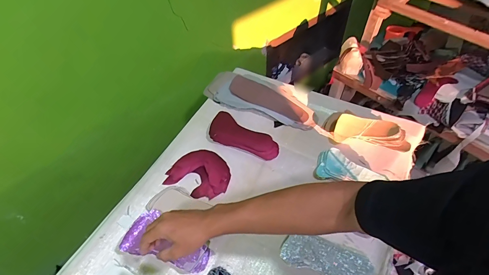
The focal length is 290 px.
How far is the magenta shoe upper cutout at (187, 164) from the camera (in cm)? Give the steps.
Opposite edges: (165, 174), (231, 174)
True span ≈ 16.9 cm
Apparent span = 231 − 165 = 66 px
Distance from the camera = focal length × true span ÷ apparent span = 290 × 16.9 ÷ 66 = 74.3 cm
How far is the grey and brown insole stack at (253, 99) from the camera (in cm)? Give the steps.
Opposite edges: (204, 89), (315, 124)
True span ≈ 35.9 cm
Apparent span = √((315 − 204)² + (124 − 89)²) = 116 px
Distance from the camera = focal length × true span ÷ apparent span = 290 × 35.9 ÷ 116 = 89.8 cm
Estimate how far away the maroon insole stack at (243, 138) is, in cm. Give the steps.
Opposite edges: (211, 121), (276, 157)
True span ≈ 20.6 cm
Apparent span = √((276 − 211)² + (157 − 121)²) = 74 px
Distance from the camera = focal length × true span ÷ apparent span = 290 × 20.6 ÷ 74 = 80.7 cm
